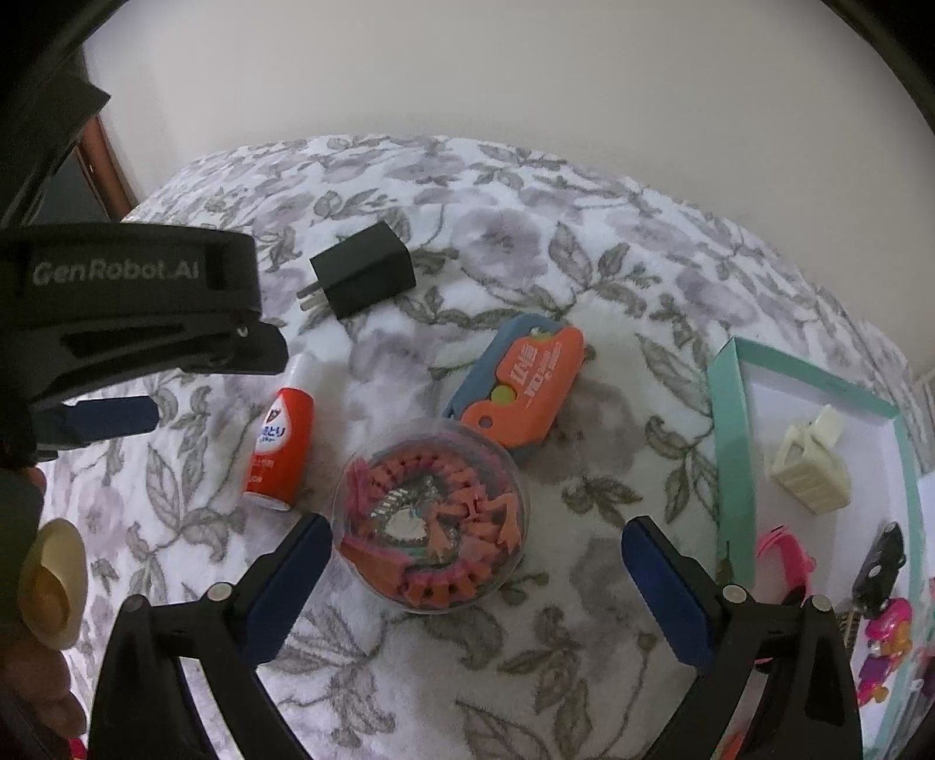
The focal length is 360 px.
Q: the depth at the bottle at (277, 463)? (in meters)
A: 0.137 m
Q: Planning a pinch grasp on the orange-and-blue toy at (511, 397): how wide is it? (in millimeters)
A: 42 mm
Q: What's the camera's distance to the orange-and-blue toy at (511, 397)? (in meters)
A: 0.151 m
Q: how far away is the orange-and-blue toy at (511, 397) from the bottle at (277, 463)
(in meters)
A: 0.105 m
